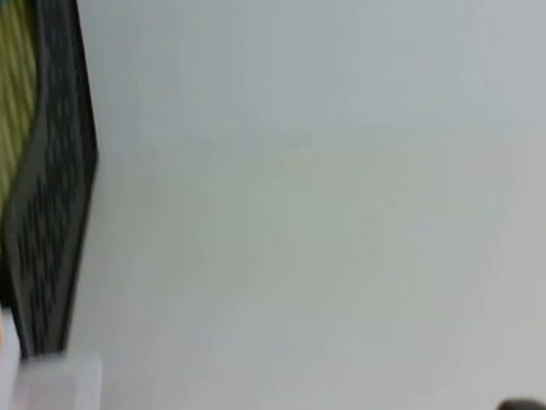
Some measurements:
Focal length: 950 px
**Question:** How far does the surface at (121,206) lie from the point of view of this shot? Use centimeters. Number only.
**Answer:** 55.1

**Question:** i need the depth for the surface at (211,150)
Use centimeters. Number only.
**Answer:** 60.5

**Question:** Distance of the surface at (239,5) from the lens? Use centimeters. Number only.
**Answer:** 57.4

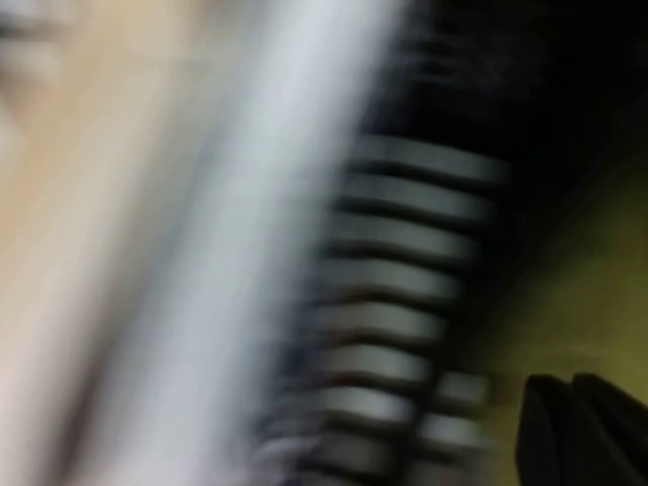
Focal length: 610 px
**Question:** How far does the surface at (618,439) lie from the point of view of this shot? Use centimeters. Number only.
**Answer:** 9.1

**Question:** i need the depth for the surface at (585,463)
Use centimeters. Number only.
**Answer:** 8.8

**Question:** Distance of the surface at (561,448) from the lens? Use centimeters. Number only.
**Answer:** 9.0

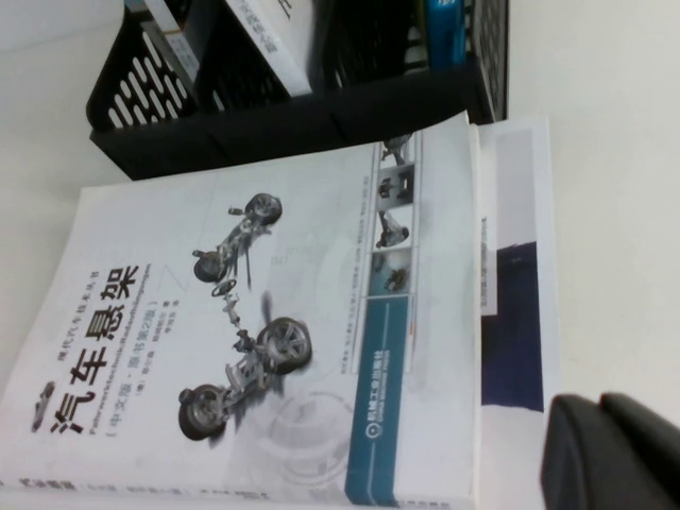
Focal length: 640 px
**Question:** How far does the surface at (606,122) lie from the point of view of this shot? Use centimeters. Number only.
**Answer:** 39.0

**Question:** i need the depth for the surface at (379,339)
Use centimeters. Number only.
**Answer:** 29.8

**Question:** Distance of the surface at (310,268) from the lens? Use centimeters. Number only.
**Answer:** 33.4

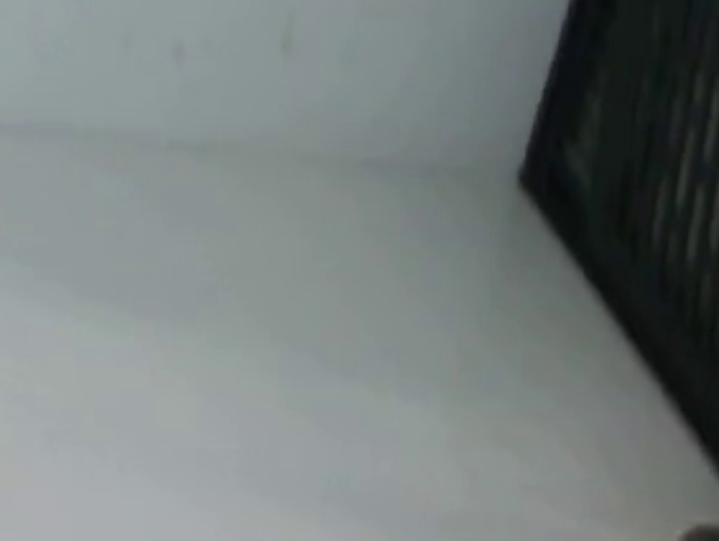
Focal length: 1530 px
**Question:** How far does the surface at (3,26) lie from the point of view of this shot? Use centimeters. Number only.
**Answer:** 59.9

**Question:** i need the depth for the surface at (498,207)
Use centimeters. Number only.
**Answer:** 67.6

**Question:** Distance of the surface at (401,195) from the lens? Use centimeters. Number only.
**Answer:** 66.5

